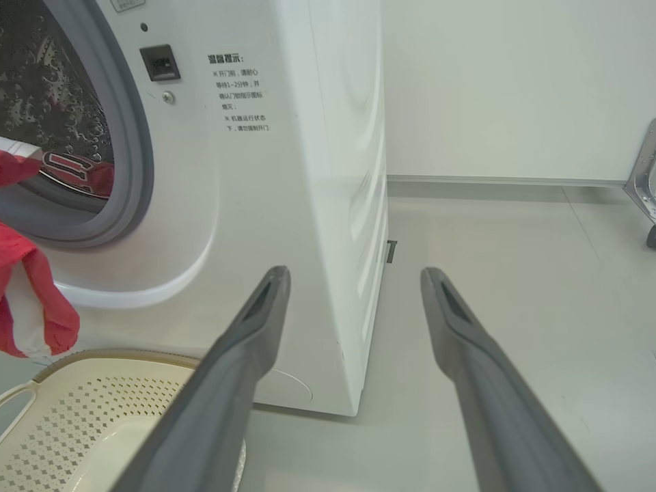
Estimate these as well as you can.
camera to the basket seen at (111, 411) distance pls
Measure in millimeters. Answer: Approximately 503mm
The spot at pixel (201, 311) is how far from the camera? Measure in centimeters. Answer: Approximately 36.4cm
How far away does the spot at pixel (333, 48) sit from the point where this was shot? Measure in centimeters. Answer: Approximately 28.2cm
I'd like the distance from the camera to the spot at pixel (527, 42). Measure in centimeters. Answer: Approximately 67.6cm
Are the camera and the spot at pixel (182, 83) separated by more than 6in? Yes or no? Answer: Yes
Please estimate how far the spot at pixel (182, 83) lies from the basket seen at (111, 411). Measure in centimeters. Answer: Approximately 51.1cm
